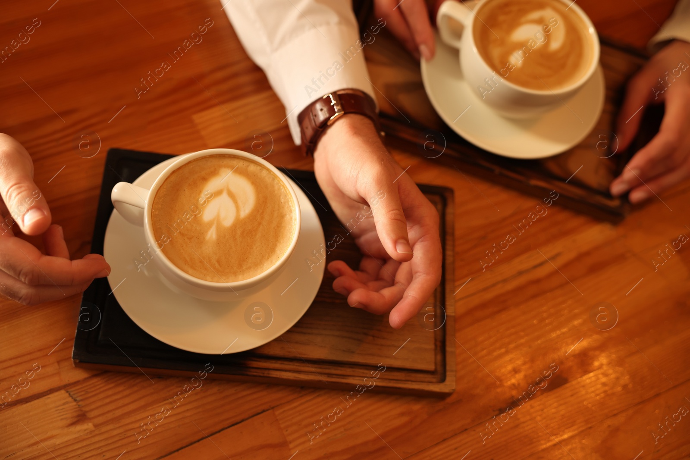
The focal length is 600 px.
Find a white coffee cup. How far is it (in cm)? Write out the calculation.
Location: (170, 272)
Endpoints: (113, 189), (276, 273)
Span in pixels = sqrt((276 - 113)^2 + (273 - 189)^2) = 183 px
Physical span ≈ 11.5 cm
Depth = focal length * physical span / span in pixels = 600 * 11.5 / 183 = 37.7 cm
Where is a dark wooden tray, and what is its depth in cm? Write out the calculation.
Location: (303, 345)
Endpoints: (83, 298), (453, 339)
Span in pixels = sqrt((453 - 83)^2 + (339 - 298)^2) = 372 px
Physical span ≈ 26.7 cm
Depth = focal length * physical span / span in pixels = 600 * 26.7 / 372 = 43.1 cm
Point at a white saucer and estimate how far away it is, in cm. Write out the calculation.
Location: (205, 314)
Endpoints: (110, 283), (315, 296)
Span in pixels = sqrt((315 - 110)^2 + (296 - 283)^2) = 205 px
Physical span ≈ 13.9 cm
Depth = focal length * physical span / span in pixels = 600 * 13.9 / 205 = 40.7 cm
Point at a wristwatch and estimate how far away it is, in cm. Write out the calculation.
Location: (332, 113)
Endpoints: (299, 130), (371, 96)
Span in pixels = sqrt((371 - 299)^2 + (130 - 96)^2) = 80 px
Physical span ≈ 6.2 cm
Depth = focal length * physical span / span in pixels = 600 * 6.2 / 80 = 46.5 cm
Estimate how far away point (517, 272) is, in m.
0.50
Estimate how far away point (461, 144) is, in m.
0.52
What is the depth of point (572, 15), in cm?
53.4
